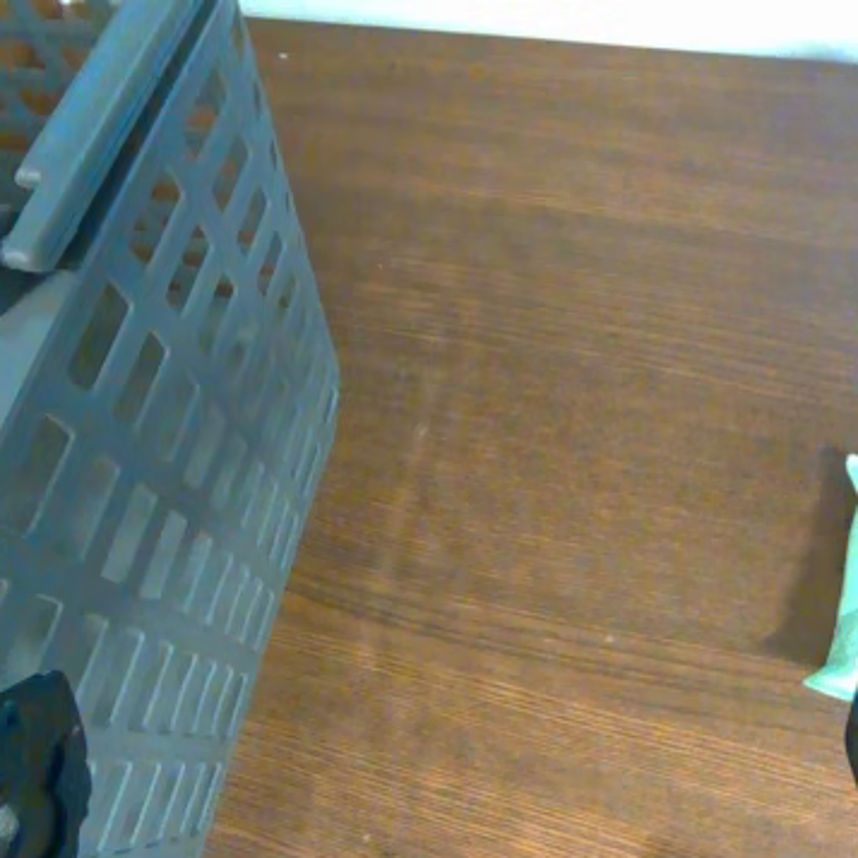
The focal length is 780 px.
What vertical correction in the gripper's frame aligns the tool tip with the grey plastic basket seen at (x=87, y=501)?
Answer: down 0.9 inches
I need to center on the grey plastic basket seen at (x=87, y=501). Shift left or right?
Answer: left
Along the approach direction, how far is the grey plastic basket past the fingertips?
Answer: 3.5 inches
